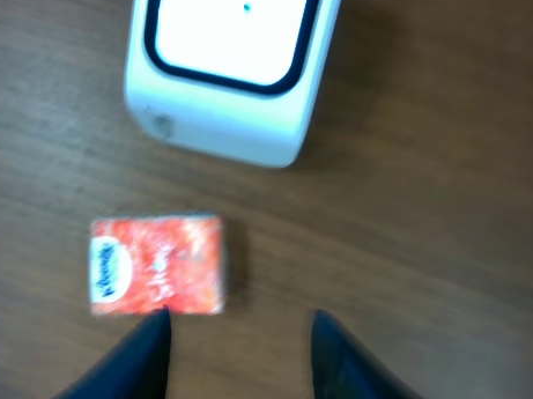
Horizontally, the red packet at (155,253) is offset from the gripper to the left.
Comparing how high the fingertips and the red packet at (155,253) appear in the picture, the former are lower.
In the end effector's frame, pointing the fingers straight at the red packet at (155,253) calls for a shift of 45 mm to the left and 41 mm down.
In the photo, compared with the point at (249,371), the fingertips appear higher.
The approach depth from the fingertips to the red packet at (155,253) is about 92 mm.
